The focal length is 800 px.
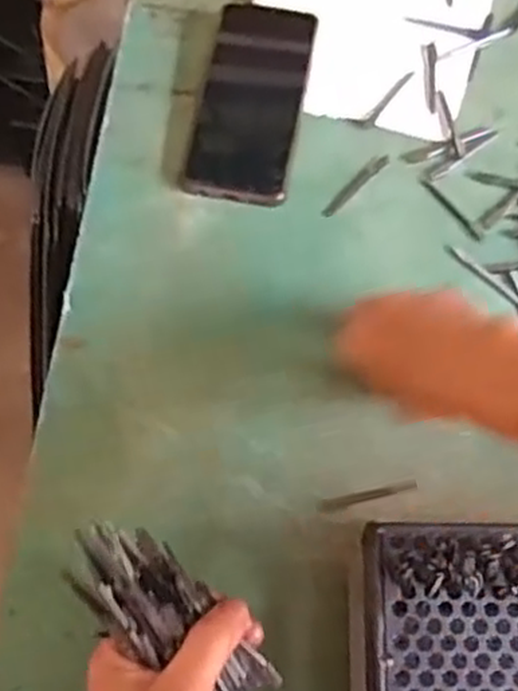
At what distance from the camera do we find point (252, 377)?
0.525 m

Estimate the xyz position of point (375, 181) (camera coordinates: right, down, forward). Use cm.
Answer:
(8.6, -11.2, 61.3)

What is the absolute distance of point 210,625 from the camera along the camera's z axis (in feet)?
1.197

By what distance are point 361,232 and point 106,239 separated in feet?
0.584

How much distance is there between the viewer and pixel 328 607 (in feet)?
1.464

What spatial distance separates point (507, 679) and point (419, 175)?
1.236 ft

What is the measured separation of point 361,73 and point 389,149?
6.7cm

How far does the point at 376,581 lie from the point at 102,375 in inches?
9.18

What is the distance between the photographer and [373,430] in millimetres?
504

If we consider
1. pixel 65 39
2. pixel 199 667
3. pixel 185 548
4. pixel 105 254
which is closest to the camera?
pixel 199 667

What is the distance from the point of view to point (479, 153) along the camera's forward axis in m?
0.613

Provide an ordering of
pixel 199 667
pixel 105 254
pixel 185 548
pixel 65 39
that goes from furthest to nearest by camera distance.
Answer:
pixel 65 39, pixel 105 254, pixel 185 548, pixel 199 667

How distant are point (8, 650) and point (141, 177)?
344 millimetres

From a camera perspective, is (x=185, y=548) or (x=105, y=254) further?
(x=105, y=254)

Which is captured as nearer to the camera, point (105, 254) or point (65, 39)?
point (105, 254)

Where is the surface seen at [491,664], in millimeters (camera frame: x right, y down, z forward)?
(115, 157, 366)

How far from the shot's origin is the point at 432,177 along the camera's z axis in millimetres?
610

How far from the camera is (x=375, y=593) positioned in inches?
15.29

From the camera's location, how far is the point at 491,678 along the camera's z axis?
362mm

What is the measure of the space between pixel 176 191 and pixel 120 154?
0.182 feet

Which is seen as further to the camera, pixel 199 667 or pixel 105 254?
pixel 105 254

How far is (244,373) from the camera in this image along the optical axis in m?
0.527

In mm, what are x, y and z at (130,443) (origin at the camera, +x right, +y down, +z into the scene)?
(-80, 64, 507)
